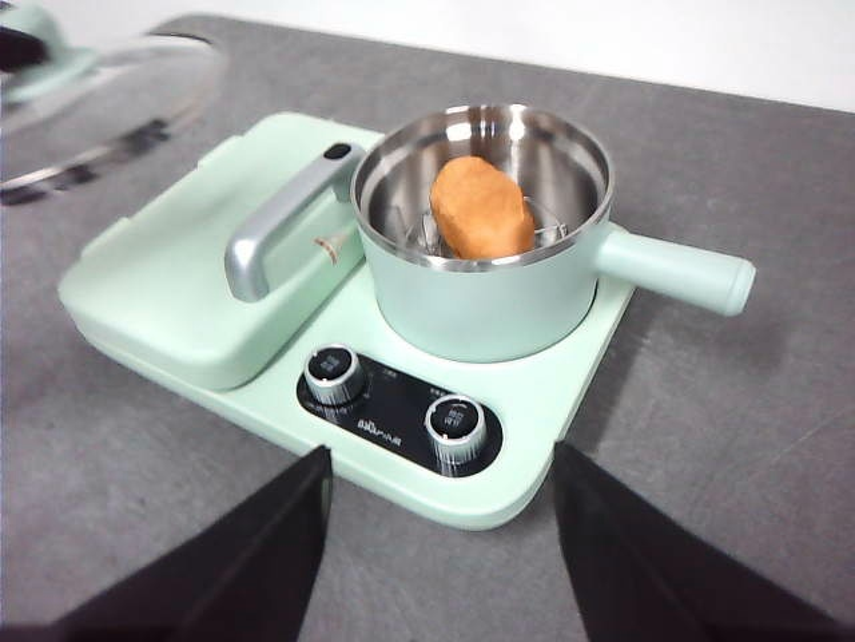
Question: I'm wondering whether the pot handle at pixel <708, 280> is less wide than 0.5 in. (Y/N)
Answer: N

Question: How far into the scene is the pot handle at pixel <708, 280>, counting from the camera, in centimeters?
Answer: approximately 32.2 cm

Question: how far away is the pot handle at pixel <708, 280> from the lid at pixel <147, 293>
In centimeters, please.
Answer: approximately 34.3 cm

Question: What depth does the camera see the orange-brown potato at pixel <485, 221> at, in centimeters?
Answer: approximately 34.8 cm

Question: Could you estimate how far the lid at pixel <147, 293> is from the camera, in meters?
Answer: approximately 0.397 m

